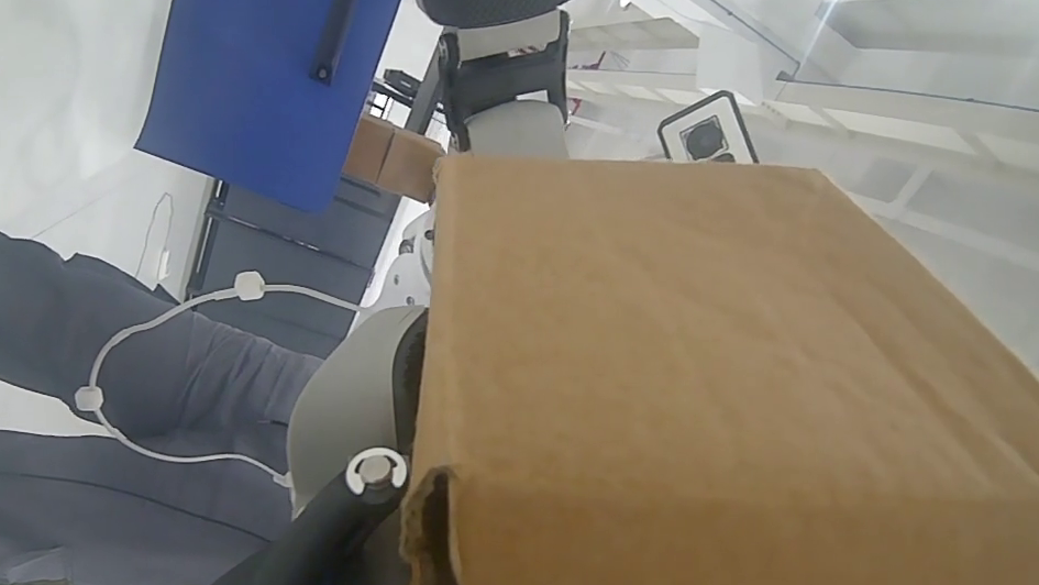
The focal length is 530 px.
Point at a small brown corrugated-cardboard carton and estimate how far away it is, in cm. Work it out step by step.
Pixel: (389, 155)
Endpoints: (384, 189), (406, 131)
Size in pixels = sqrt((406 - 384)**2 + (189 - 131)**2) = 62 px
Physical size ~ 8.6 cm
Depth = focal length * physical size / size in pixels = 530 * 8.6 / 62 = 73.5 cm
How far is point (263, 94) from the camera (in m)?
0.500
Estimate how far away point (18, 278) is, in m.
0.661
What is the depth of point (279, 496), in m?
0.709
